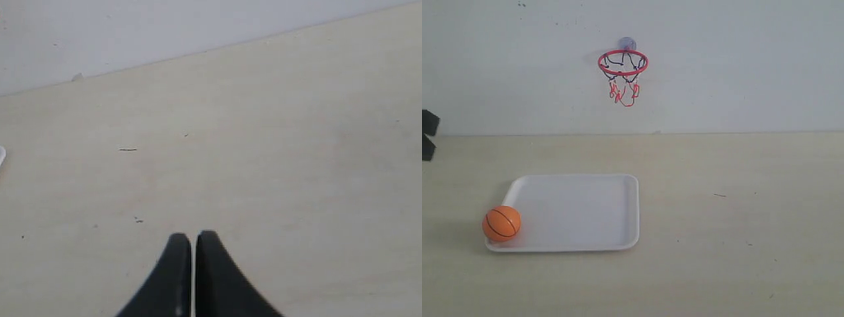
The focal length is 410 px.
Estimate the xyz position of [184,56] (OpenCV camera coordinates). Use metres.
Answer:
(-0.042, -0.165, 0.657)

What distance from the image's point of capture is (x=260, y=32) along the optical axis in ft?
2.127

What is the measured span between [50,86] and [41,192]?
304 millimetres

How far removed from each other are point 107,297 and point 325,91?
330 millimetres

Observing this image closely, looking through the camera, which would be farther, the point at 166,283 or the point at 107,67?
the point at 107,67

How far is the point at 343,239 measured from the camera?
0.310 metres

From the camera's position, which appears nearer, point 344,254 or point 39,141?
point 344,254

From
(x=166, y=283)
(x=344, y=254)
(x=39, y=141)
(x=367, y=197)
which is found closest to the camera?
(x=166, y=283)

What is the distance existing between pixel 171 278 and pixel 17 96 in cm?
66.7

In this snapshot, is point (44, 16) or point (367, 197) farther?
point (44, 16)

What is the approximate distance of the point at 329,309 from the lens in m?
0.268

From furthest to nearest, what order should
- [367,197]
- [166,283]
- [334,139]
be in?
[334,139], [367,197], [166,283]

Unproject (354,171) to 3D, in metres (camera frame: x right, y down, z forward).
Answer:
(0.126, 0.011, 0.366)

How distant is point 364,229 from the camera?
314mm

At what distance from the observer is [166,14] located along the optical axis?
0.621m

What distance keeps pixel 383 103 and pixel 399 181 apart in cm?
12.3

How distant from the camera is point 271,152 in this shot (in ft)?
1.332

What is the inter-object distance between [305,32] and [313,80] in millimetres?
160

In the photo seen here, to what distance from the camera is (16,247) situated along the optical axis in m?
0.368

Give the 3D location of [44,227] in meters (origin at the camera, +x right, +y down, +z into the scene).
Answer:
(-0.158, 0.065, 0.382)

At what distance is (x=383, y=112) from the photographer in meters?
0.427

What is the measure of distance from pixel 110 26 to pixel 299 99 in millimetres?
329

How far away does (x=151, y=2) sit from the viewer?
1.998 ft
